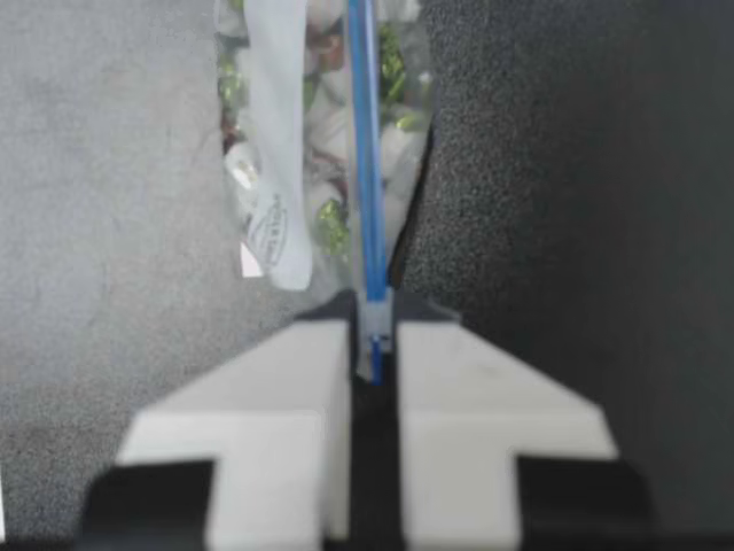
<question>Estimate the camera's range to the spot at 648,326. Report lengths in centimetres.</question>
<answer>17.9 centimetres</answer>
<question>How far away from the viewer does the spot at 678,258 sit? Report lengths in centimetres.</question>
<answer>17.8 centimetres</answer>
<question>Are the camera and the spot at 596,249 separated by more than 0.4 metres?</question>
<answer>nope</answer>
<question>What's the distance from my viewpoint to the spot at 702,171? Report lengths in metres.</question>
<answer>0.178 metres</answer>
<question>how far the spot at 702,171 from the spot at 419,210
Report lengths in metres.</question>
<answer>0.070 metres</answer>
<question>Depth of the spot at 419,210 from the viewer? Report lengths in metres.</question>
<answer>0.175 metres</answer>
